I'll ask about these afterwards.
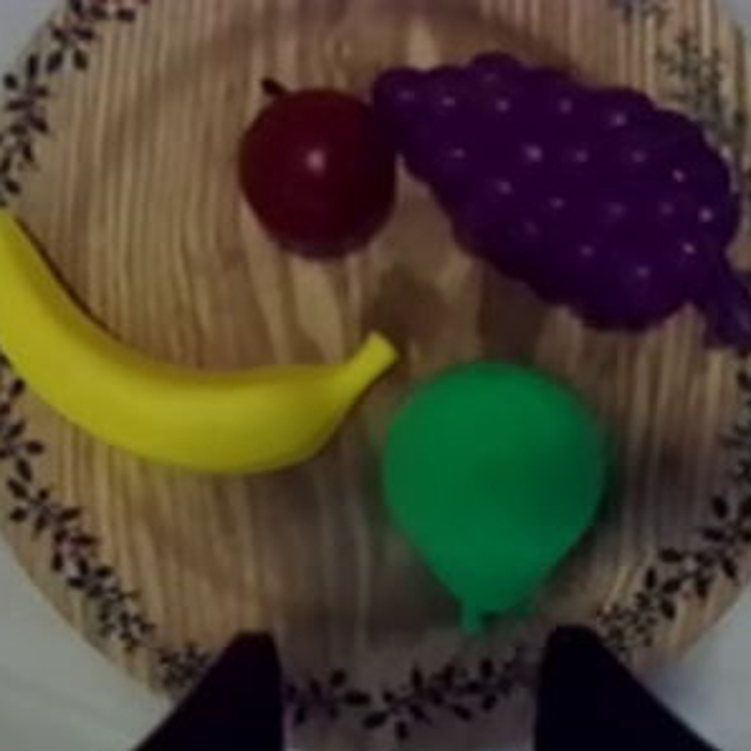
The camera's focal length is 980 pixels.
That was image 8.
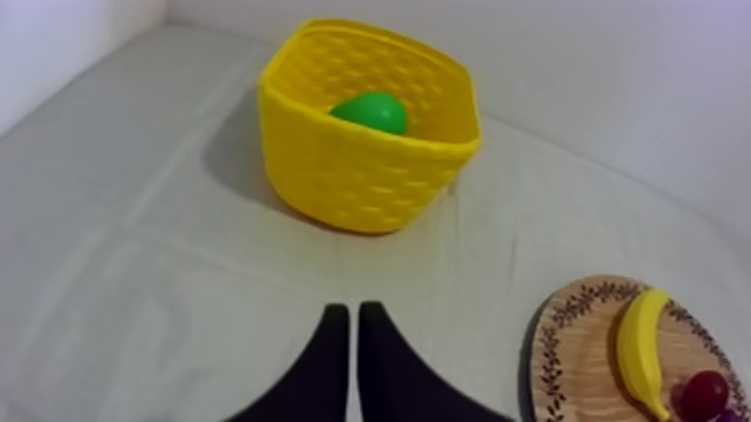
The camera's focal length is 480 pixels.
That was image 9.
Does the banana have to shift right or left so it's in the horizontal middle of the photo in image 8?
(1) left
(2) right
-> 2
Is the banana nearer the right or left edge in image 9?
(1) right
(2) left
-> 1
